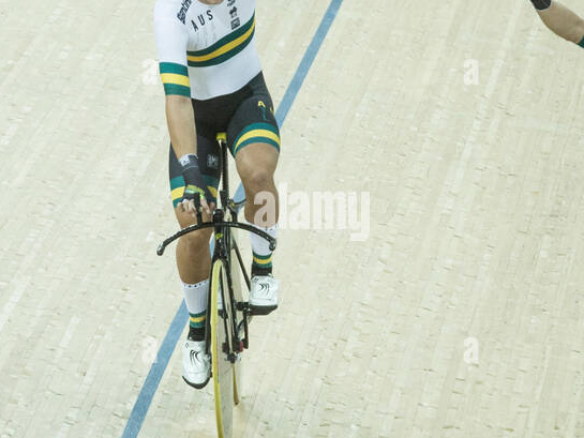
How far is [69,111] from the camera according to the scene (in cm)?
1171

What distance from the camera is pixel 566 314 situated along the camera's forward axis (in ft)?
33.0

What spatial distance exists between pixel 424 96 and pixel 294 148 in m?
0.91

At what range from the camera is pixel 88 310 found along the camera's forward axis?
9.98m

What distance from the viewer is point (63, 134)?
37.6 ft

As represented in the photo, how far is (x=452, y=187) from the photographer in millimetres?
11108

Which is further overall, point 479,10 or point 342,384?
point 479,10

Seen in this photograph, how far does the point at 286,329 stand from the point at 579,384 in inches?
45.8

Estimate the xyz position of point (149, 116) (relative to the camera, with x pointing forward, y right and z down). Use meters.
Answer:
(11.73, -0.64, -0.47)

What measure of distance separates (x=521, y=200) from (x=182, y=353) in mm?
2037

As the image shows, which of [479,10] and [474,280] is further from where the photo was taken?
[479,10]

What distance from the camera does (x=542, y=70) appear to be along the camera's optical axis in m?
12.4

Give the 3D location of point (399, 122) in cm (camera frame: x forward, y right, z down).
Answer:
(1176, 49, -44)

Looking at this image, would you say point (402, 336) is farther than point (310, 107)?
No

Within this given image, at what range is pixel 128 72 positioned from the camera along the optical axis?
12199mm

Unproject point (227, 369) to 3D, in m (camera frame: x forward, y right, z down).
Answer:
(9.12, -0.23, 0.53)

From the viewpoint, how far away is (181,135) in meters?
7.94

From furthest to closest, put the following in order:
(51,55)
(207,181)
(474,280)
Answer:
(51,55) > (474,280) > (207,181)

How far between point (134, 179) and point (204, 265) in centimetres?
244

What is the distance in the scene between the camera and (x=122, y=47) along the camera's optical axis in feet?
40.8

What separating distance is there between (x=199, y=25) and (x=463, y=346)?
2.13 metres

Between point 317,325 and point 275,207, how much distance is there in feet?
5.03

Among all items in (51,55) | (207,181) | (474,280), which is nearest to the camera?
(207,181)
